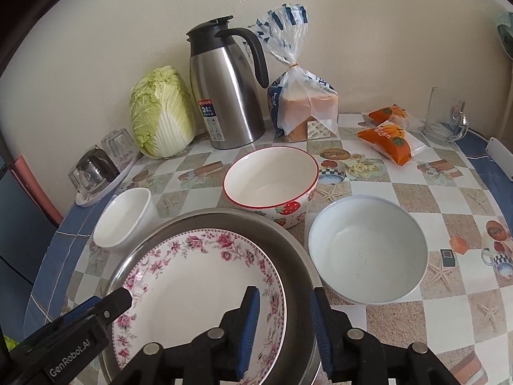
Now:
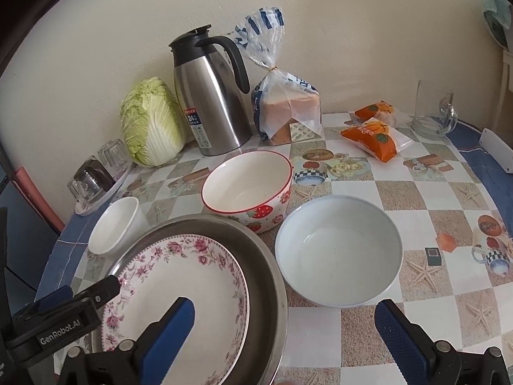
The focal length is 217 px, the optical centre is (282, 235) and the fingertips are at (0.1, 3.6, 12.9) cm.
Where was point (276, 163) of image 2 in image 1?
[301, 160]
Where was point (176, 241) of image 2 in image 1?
[196, 235]
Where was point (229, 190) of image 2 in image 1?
[249, 185]
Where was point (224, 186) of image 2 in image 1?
[245, 180]
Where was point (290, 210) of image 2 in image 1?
[314, 207]
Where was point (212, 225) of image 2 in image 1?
[237, 220]
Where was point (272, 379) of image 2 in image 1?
[314, 377]
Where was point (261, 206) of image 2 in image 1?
[290, 202]
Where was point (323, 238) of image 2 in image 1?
[350, 236]
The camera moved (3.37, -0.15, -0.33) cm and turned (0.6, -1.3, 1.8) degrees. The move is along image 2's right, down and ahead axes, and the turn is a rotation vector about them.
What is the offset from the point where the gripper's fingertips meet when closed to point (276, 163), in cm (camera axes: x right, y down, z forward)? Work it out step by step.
Match in image 1: (301, 160)
Lens distortion: small
Without the rotation = (301, 160) rotated by (-0.6, 1.3, -1.8) degrees = (304, 162)
Parallax in x = 304 - 276 = 28 px
Pixels from centre = 304 - 282 = 22 px
Depth = (focal length * move right - pixels from centre * move ahead) / parallax = (217 * 3.37 - 22 * (-0.33)) / 28 = (731.29 - (-7.26)) / 28 = 738.55 / 28 = 26.4 cm
Right of the camera: about -0.8 cm
Down from the camera: about -9.1 cm
Offset = (right, down, depth) - fingertips = (-0.8, -9.1, 26.4) - (0.1, 3.6, 12.9) = (-0.9, -12.7, 13.5) cm
Would the fingertips close on that exact spot? no
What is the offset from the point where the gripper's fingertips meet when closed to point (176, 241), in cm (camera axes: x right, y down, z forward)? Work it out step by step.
Match in image 1: (196, 235)
Lens distortion: too large to triangulate
Depth: about 22.5 cm
Right of the camera: about -12.1 cm
Down from the camera: about 0.6 cm
Offset = (right, down, depth) - fingertips = (-12.1, 0.6, 22.5) - (0.1, 3.6, 12.9) = (-12.2, -3.0, 9.6) cm
Would the fingertips close on that exact spot? no
